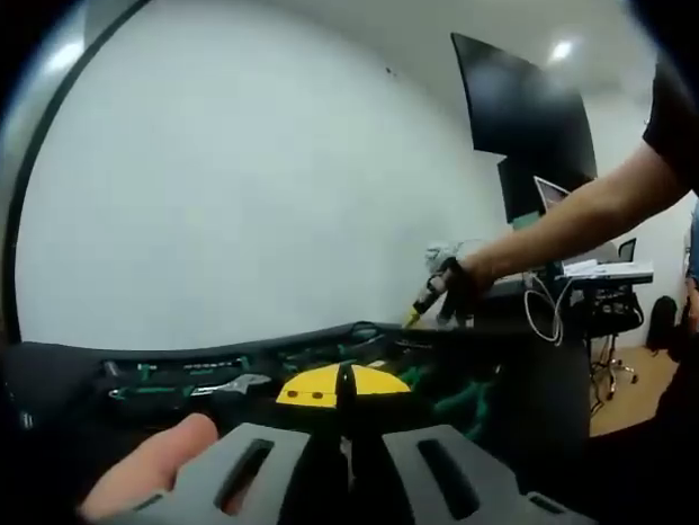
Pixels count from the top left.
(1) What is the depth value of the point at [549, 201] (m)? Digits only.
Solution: 0.420
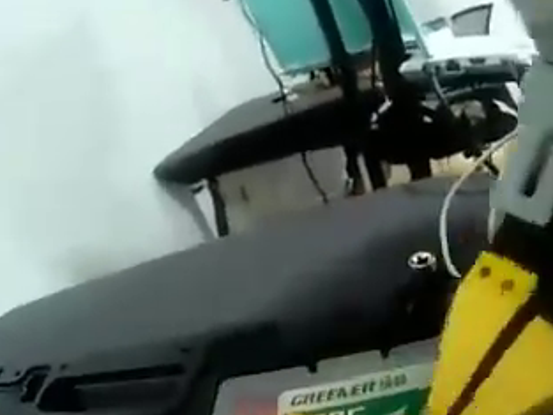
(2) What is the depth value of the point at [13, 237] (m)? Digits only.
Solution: 0.540
